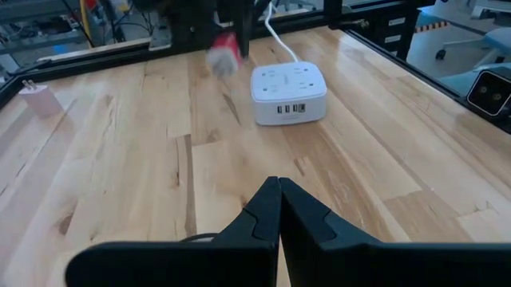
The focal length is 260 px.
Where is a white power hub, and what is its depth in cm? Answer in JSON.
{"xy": [288, 86], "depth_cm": 35.5}
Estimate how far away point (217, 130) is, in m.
0.372
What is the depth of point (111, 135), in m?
0.383
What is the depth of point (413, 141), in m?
0.326
